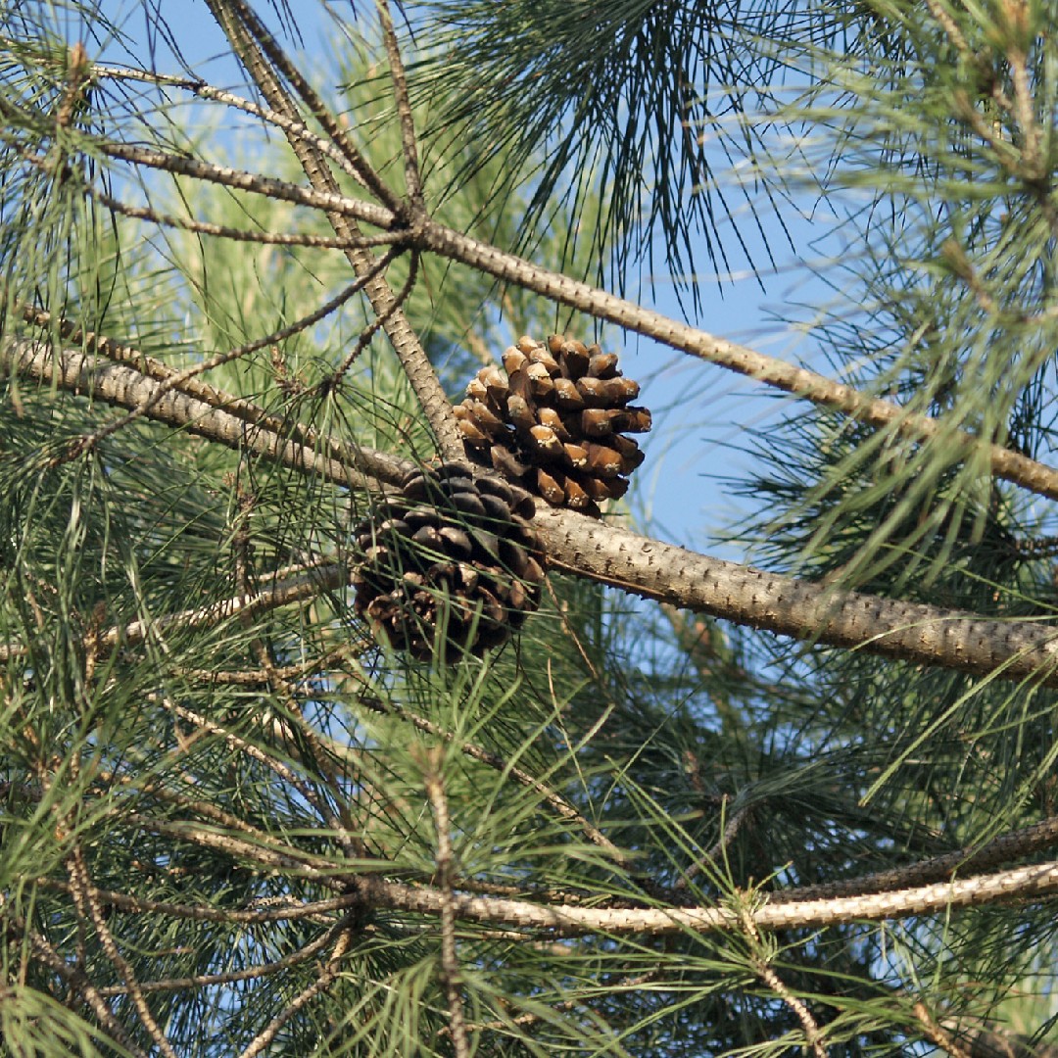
Question: Give me the width of the dark pine cone @ column 449, row 563, please.
A) 9.0 cm
B) 17.1 cm
C) 4.7 cm
Answer: A)

Question: Do you know how wide the pine cone @ column 556, row 421 is?
A) 9.7 cm
B) 6.1 cm
Answer: A)

Question: Can u tell how long the small twig @ column 237, row 353 is
A) 4.7 cm
B) 30.2 cm
C) 8.7 cm
D) 16.2 cm
Answer: D)

